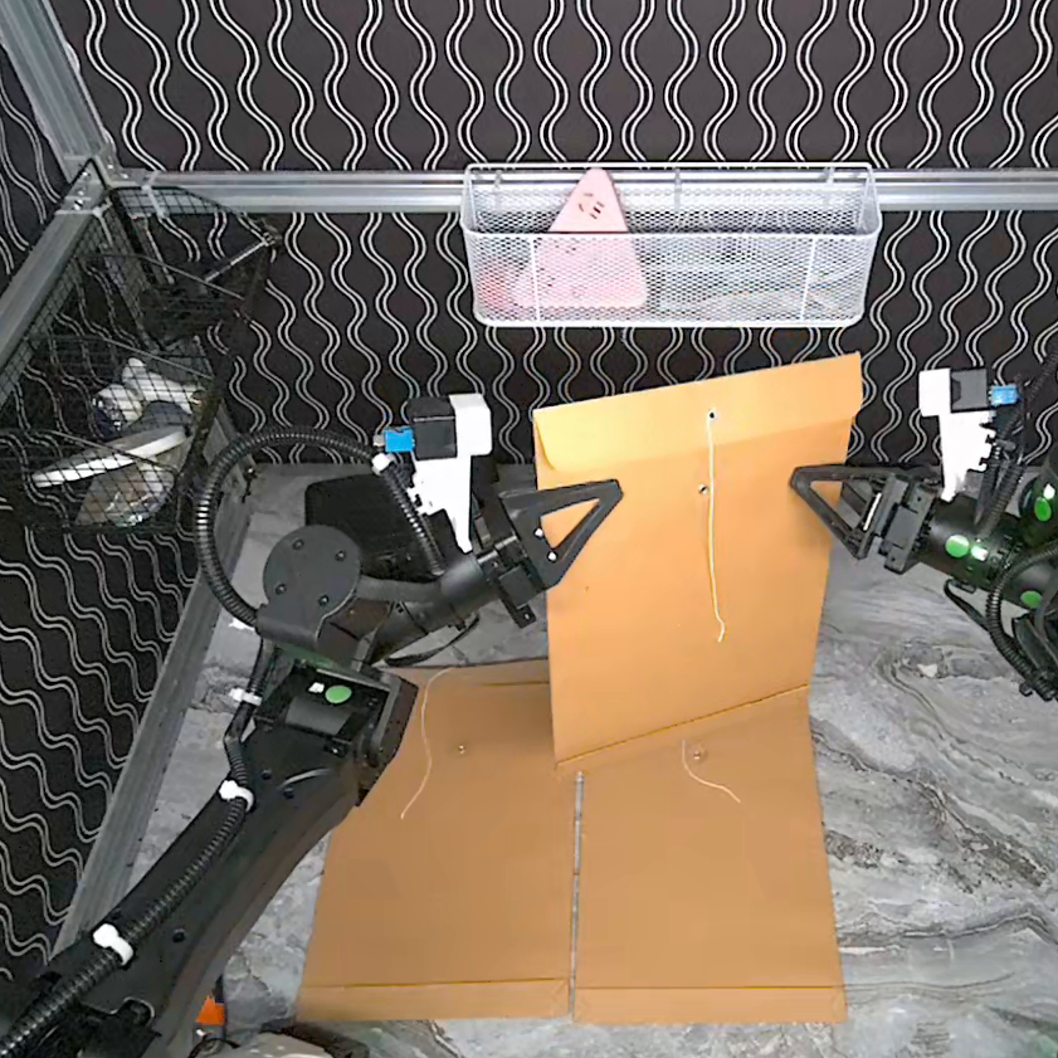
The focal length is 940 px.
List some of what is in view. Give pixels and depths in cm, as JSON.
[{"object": "white object in black basket", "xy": [142, 419], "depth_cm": 88.0}, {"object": "white wire mesh basket", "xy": [807, 245], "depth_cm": 86.1}, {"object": "black wire mesh basket", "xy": [96, 406], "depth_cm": 85.2}, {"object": "pink triangular board", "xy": [588, 259], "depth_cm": 88.0}]
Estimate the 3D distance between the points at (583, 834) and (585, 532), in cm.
40.5
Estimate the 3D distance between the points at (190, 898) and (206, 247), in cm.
79.7
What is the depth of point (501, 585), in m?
0.58
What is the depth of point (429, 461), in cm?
56.1
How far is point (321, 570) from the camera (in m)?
0.53
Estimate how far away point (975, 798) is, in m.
0.94
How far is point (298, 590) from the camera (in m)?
0.52
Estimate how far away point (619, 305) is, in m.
0.92
